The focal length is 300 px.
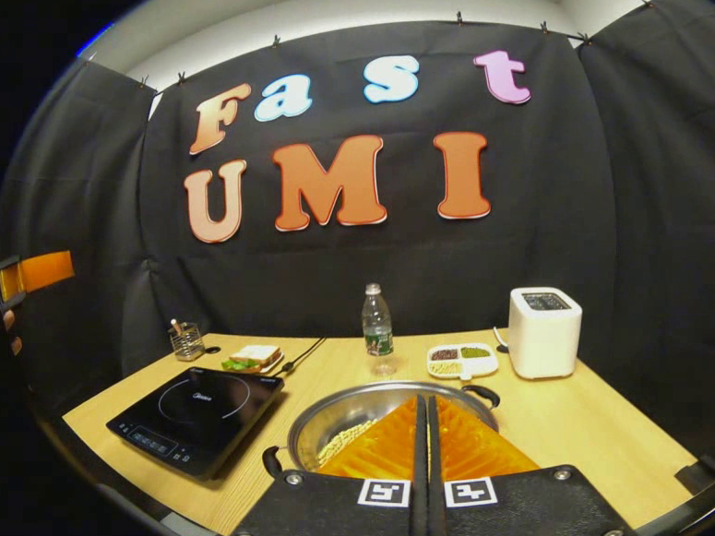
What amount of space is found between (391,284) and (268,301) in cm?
39.4

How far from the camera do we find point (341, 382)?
0.513 metres

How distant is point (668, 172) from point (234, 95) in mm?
1505

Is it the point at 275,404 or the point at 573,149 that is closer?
the point at 275,404

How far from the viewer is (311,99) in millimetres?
860

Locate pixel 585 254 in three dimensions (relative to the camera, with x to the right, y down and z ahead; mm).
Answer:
(730, -54, 752)

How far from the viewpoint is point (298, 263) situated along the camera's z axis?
86.0cm

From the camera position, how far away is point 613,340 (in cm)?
73.1

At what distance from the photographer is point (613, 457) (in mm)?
175

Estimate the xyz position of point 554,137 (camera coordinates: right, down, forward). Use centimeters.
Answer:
(60.8, -49.4, 71.7)

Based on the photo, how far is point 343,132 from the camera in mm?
847

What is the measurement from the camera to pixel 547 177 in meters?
0.738

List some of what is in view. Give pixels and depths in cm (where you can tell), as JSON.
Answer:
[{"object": "divided dish", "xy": [462, 360], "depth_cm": 51.1}, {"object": "white toaster", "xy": [543, 331], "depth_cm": 39.0}, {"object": "sandwich plate", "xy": [252, 360], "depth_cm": 56.0}, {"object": "black induction cooktop", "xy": [196, 417], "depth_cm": 34.1}, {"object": "steel pot", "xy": [349, 414]}, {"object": "water bottle", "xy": [377, 321]}]

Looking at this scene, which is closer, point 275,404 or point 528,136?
point 275,404

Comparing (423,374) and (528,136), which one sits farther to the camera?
(528,136)

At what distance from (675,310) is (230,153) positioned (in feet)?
5.088

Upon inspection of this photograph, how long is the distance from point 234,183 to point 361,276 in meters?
0.559

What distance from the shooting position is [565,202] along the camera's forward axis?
2.425ft
